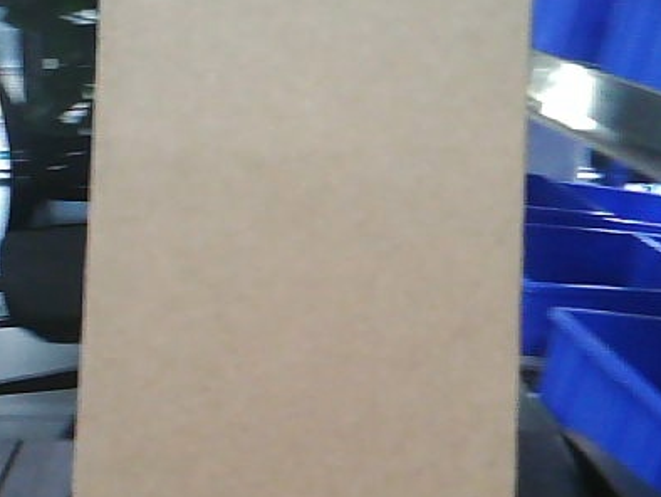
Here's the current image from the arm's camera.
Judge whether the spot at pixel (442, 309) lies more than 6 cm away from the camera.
yep
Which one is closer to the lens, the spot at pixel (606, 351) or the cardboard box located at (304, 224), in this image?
The cardboard box located at (304, 224).
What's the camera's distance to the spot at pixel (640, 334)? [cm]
Its depth is about 143.4 cm.
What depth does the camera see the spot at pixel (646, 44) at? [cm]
118.1 cm from the camera.
